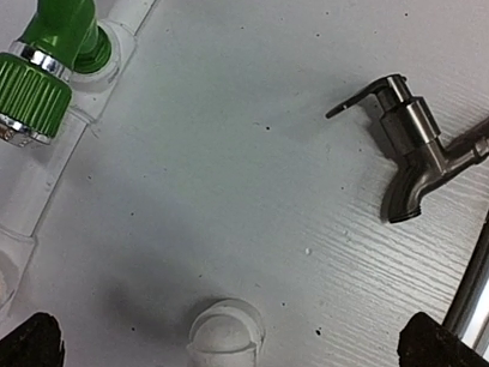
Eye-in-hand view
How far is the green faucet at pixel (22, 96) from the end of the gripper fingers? 11.1cm
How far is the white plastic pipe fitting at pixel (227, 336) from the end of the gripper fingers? 8.9cm
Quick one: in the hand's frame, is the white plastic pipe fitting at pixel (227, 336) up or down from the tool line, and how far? down by 7.2cm
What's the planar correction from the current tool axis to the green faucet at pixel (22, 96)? left by 7.9cm, up by 4.0cm
